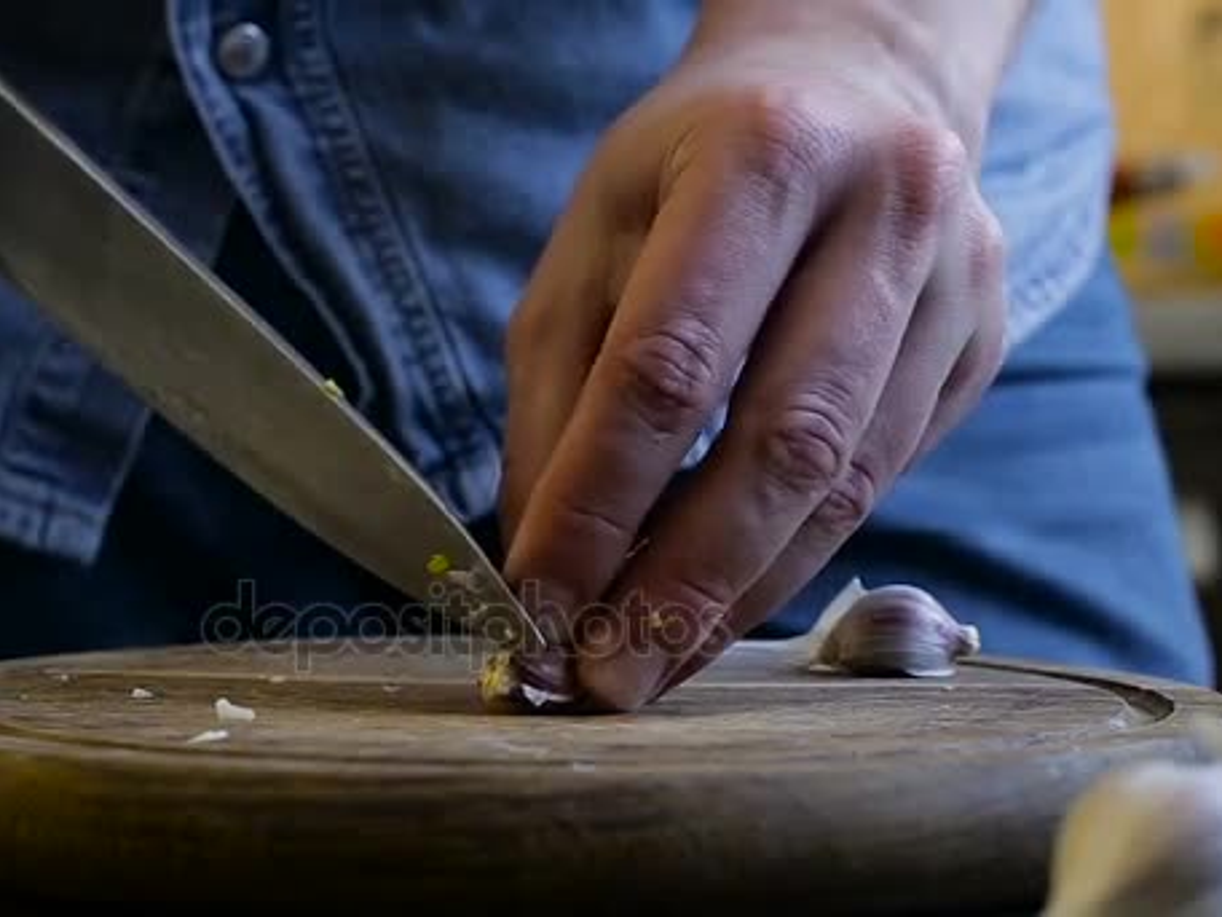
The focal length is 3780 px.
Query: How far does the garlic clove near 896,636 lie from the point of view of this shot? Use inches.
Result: 27.3 in.
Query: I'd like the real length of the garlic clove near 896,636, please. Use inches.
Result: 1.1 in.
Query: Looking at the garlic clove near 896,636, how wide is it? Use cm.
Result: 1.6 cm.
